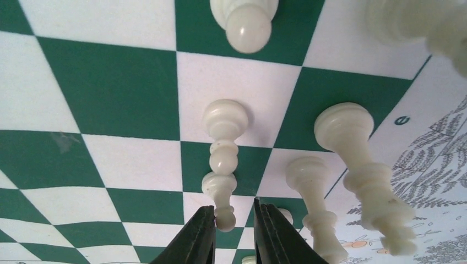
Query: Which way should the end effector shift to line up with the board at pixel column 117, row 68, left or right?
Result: left
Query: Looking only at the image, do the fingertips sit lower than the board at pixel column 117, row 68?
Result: yes
